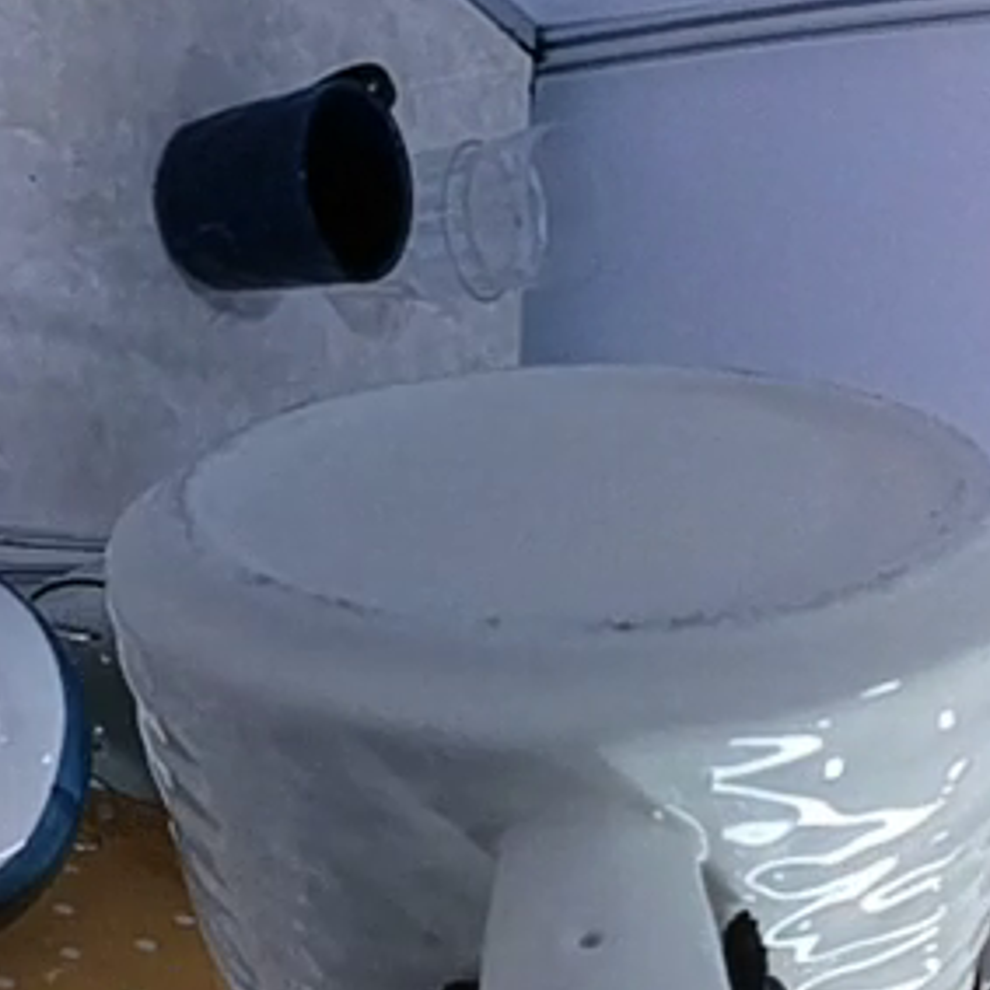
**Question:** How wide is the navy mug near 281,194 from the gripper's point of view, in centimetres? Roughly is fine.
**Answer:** around 8 cm

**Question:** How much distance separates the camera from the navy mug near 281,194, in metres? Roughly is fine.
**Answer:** around 0.49 m

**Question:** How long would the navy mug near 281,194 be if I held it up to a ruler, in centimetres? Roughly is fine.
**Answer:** around 12 cm

